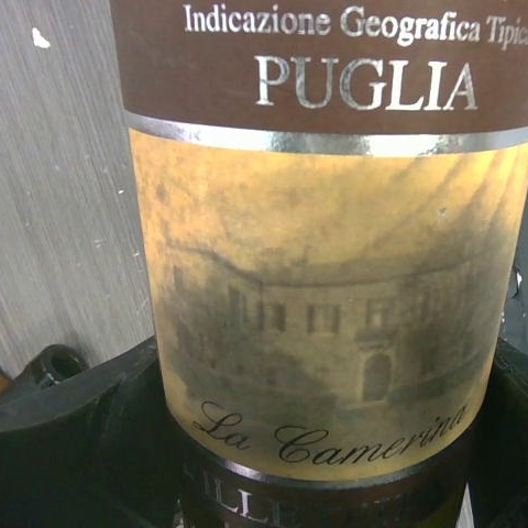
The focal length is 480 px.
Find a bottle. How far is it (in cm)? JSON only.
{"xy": [332, 118], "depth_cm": 5.5}
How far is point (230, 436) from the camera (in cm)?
7.8
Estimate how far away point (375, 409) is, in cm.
7.4
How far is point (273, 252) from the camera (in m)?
0.063
